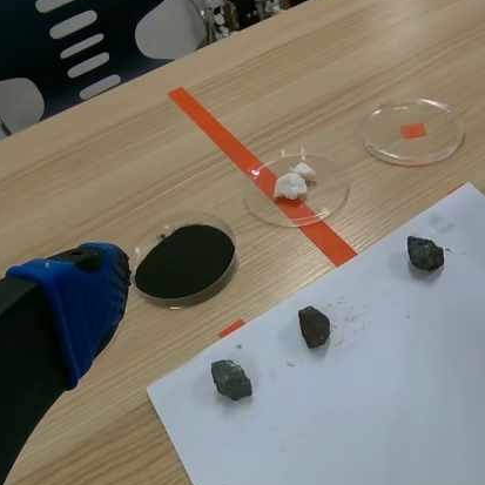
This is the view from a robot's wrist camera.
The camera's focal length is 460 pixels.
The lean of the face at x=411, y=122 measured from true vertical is 89°.
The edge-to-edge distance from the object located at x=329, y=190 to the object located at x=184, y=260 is 2.5 cm.
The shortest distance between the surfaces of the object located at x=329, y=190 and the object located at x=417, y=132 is 3.6 cm.
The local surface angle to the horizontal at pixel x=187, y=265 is 3°.
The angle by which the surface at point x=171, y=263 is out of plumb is 87°.
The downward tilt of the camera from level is 49°.
